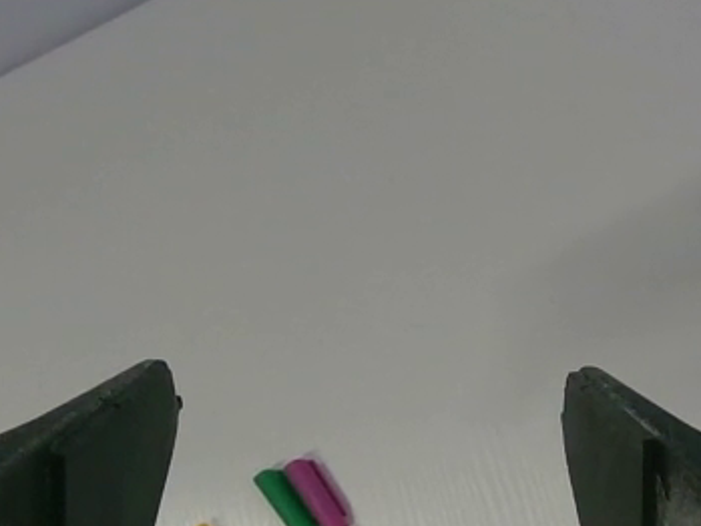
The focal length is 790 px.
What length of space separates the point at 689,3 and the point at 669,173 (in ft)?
0.370

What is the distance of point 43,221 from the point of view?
21.27 inches

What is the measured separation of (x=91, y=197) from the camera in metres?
0.534

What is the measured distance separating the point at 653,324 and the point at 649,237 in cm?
4.5

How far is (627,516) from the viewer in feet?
0.343

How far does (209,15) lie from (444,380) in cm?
34.2

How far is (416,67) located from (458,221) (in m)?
0.117

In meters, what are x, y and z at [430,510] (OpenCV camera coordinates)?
(0.036, 0.112, 0.351)

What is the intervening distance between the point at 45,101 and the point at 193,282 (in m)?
0.233

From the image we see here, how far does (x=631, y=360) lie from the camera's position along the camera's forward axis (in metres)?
0.348

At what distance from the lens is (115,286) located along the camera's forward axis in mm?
488

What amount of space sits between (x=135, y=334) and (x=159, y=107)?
0.172m

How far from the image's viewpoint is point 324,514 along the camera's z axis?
1.184 ft

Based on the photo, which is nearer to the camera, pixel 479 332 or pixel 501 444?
pixel 501 444

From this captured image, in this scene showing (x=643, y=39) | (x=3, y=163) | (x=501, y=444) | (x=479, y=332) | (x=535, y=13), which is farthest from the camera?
(x=3, y=163)

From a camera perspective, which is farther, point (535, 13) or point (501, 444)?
point (535, 13)

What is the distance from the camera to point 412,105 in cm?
46.8

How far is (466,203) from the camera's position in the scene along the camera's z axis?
421 mm

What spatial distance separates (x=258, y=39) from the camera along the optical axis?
547mm

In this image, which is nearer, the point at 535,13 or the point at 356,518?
the point at 356,518

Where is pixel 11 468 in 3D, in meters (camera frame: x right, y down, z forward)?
(-0.039, 0.024, 0.093)

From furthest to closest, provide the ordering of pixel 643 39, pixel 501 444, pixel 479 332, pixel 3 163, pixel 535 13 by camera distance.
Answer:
1. pixel 3 163
2. pixel 535 13
3. pixel 643 39
4. pixel 479 332
5. pixel 501 444

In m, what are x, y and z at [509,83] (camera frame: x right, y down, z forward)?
(0.091, -0.102, 0.449)
